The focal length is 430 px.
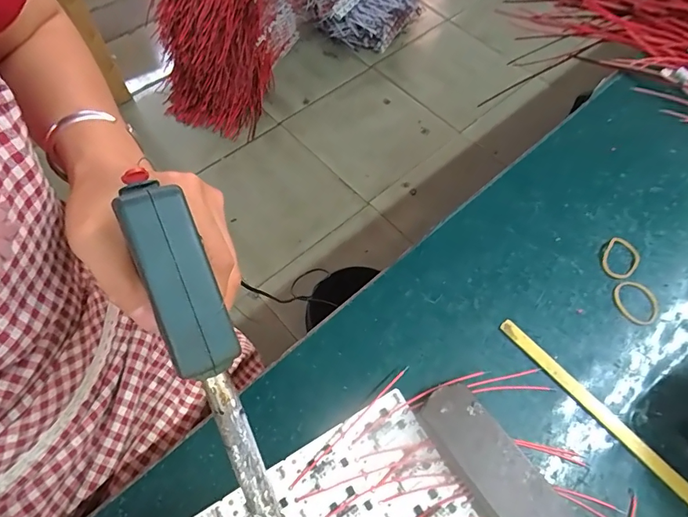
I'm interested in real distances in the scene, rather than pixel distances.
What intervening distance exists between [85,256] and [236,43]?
4.215 feet

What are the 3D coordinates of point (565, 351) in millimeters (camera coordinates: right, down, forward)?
(147, 61, 283)

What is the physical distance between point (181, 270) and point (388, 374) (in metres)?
0.153

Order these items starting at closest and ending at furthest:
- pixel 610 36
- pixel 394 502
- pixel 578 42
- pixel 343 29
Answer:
pixel 394 502
pixel 610 36
pixel 578 42
pixel 343 29

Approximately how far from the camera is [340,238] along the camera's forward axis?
3.837 feet

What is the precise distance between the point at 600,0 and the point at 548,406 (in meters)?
0.467

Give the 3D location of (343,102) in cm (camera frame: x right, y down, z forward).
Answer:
(-0.3, -53.4, 145.9)

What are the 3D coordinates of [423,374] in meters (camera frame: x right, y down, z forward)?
(0.051, 0.074, 0.273)

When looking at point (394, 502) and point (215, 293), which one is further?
point (394, 502)

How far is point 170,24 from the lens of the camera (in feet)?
4.178

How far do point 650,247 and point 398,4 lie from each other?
1.499 metres

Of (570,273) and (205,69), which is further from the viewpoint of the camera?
(205,69)

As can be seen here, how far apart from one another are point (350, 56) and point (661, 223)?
1.457 meters

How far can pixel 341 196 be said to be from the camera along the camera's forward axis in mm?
1223

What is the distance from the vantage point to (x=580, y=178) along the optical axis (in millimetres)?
347

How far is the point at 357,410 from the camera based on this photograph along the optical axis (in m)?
0.263

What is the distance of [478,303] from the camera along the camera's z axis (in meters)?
0.297

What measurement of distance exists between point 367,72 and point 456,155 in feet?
1.613

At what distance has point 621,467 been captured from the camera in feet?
0.827

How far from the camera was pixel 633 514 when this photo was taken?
0.792 ft

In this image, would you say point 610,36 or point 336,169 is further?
point 336,169

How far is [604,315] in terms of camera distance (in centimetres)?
29.5

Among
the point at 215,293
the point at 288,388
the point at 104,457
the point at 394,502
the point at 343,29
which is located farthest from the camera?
the point at 343,29
